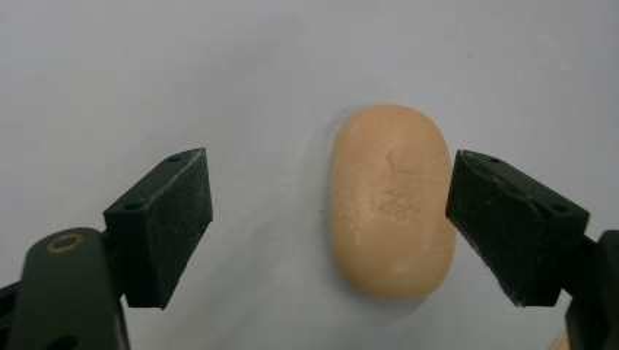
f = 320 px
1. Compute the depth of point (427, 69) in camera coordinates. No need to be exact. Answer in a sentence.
I'd say 7 in.
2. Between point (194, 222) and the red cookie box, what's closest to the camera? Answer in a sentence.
No red cookie box in view, so I can't say.
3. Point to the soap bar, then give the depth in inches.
(390, 199), 5 in
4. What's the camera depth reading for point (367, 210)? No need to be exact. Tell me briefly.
5 in from the camera.
